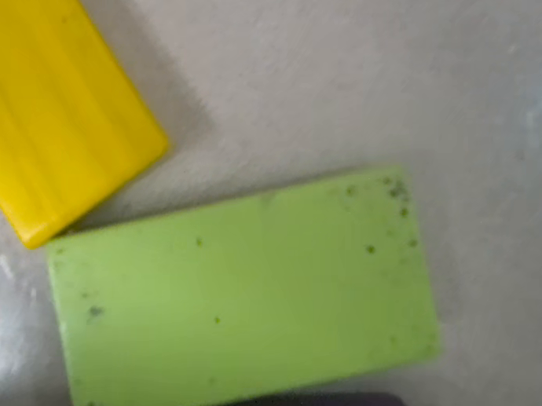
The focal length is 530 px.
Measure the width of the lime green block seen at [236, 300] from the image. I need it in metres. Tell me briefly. About 0.030 m across.
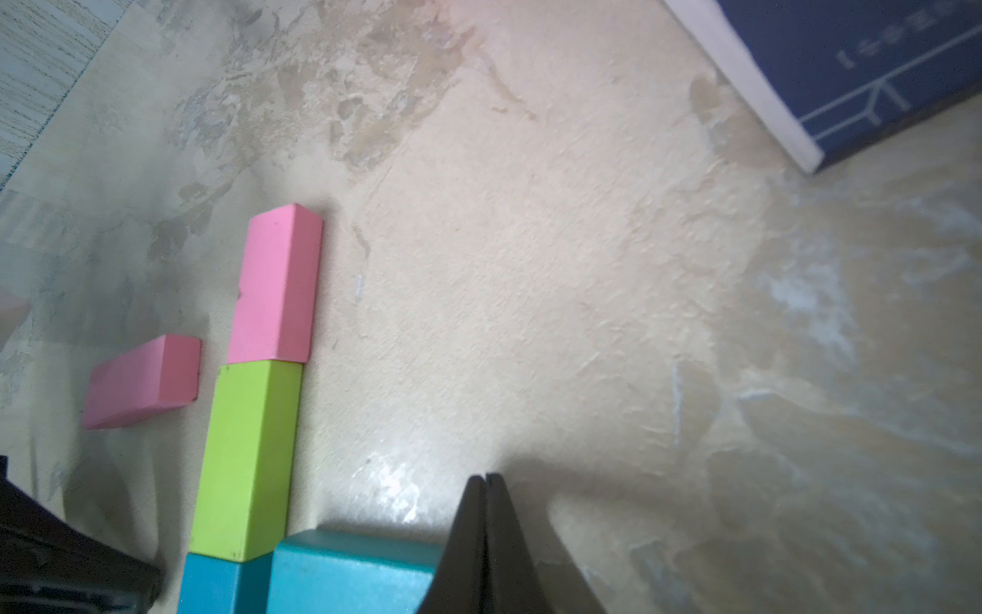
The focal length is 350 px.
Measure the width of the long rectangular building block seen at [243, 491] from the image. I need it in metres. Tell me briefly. About 0.033 m across.
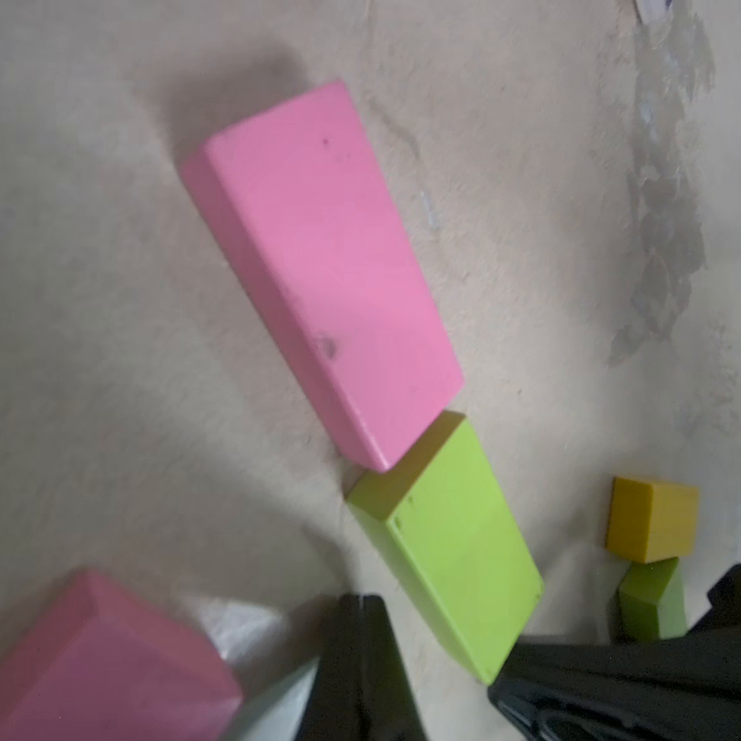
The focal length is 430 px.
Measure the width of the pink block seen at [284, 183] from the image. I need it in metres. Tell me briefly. About 0.030 m across.
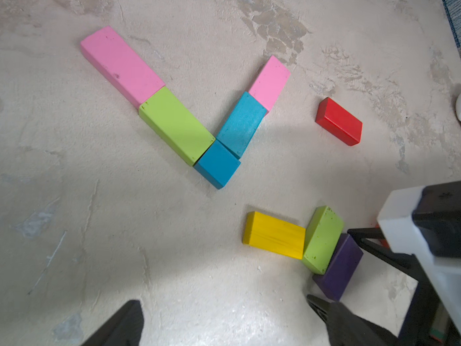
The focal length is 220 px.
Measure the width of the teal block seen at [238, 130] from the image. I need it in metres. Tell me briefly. About 0.028 m across.
